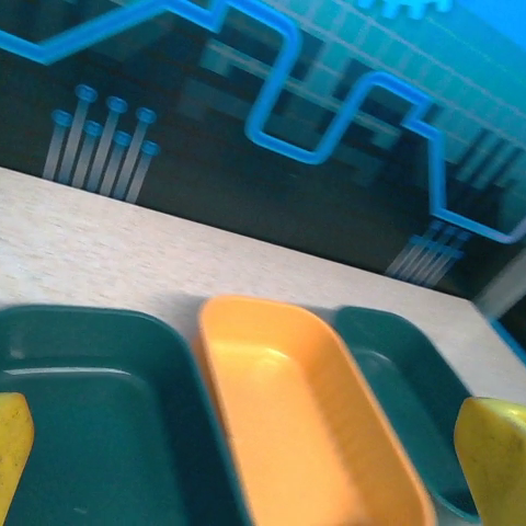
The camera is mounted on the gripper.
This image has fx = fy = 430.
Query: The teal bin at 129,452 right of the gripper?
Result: no
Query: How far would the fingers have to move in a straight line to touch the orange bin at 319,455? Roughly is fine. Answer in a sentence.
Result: From the end effector fingertips to the orange bin at 319,455 it is 0.35 meters.
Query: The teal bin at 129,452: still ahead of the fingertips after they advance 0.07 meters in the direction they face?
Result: yes
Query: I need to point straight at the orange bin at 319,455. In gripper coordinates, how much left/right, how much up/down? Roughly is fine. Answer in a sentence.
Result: In the gripper's frame, pointing the fingers straight at the orange bin at 319,455 calls for a shift of 0.07 meters right and 0.27 meters down.
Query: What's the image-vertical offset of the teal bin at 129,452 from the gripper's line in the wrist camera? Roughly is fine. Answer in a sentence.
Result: In the eye-in-hand camera, the up/down gap between the gripper's aim and the teal bin at 129,452 is 0.20 meters down.
